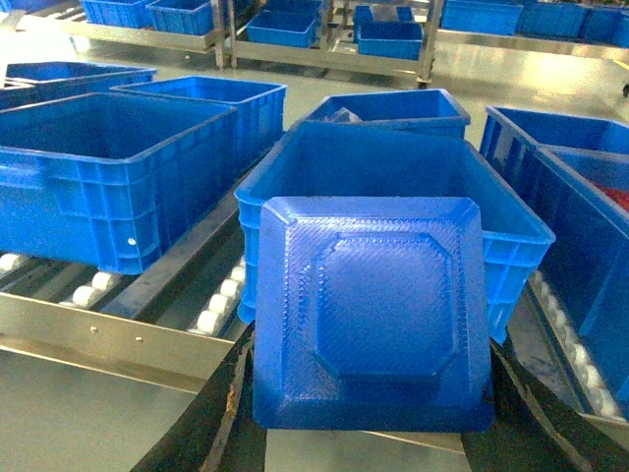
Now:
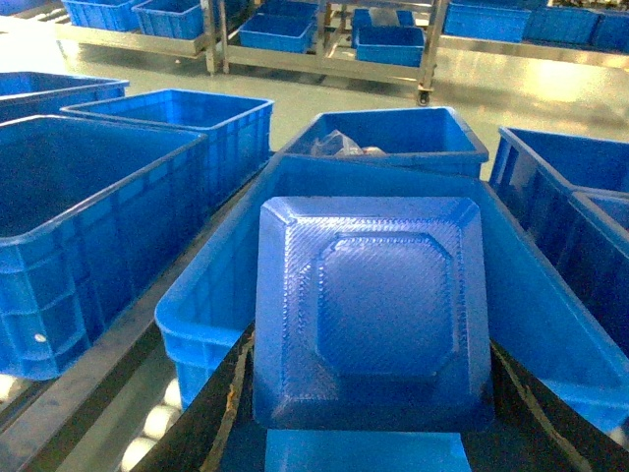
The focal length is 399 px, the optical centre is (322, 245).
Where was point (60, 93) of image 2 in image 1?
[100, 78]
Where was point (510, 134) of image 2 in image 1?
[495, 111]
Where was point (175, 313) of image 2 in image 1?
[247, 196]
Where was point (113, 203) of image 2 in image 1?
[177, 147]
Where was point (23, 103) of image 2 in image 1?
[73, 85]
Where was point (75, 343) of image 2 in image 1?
[152, 251]
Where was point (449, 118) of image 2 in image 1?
[441, 97]
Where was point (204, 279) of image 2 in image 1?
[260, 186]
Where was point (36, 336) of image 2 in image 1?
[129, 240]
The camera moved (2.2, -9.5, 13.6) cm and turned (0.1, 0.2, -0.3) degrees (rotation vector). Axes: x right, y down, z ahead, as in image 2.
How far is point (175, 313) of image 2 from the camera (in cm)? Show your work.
Same point in image 1: (247, 196)
Lens distortion: small
With the camera's turn undone = (247, 196) rotated by (-0.1, -0.2, 0.3) degrees = (246, 196)
Disparity in y = 196 - 313 = -117 px
Pixels from centre = 196 - 245 = -49 px
Depth = (focal length * move down - pixels from centre * move ahead) / disparity = (399 * (-9.5) - (-49) * 13.6) / (-117) = (-3790.5 - (-666.4)) / (-117) = -3124.1 / (-117) = 26.7 cm
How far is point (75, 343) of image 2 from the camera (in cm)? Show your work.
Same point in image 1: (152, 251)
Lens distortion: small
With the camera's turn undone = (152, 251) rotated by (-0.1, -0.2, 0.3) degrees = (150, 251)
Disparity in y = 251 - 343 = -92 px
Pixels from centre = 251 - 245 = 6 px
Depth = (focal length * move down - pixels from centre * move ahead) / disparity = (399 * (-9.5) - 6 * 13.6) / (-92) = (-3790.5 - 81.6) / (-92) = -3872.1 / (-92) = 42.1 cm
